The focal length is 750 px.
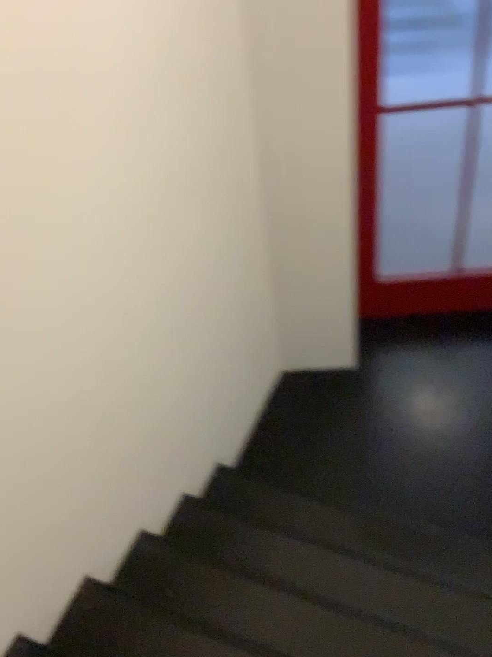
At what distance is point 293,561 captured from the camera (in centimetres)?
249

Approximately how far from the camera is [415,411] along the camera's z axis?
3390 mm

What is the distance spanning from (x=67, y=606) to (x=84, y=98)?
4.57 ft

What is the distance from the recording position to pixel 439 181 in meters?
4.37

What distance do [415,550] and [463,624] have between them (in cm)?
36

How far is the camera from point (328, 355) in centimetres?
353

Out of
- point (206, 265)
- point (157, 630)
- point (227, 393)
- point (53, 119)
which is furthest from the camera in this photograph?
point (227, 393)

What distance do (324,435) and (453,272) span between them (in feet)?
4.18

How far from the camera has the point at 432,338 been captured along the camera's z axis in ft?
12.2

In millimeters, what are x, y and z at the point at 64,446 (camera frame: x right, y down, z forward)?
(-485, 314, 1981)

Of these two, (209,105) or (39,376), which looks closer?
(39,376)

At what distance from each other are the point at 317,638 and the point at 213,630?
0.30 meters

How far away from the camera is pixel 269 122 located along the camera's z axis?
2.75m

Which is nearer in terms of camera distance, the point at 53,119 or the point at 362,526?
the point at 53,119

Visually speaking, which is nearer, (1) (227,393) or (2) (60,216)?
(2) (60,216)

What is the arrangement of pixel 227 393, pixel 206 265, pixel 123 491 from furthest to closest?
pixel 227 393
pixel 206 265
pixel 123 491

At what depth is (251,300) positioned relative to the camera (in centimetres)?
312

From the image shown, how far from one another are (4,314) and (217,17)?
1237 mm

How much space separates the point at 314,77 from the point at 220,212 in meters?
0.56

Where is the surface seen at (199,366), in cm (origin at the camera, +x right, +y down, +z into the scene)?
(-17, 14, 275)

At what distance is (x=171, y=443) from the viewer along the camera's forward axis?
8.70 ft

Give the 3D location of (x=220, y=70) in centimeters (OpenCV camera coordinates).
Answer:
(-8, -83, 244)

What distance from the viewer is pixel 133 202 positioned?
208 centimetres
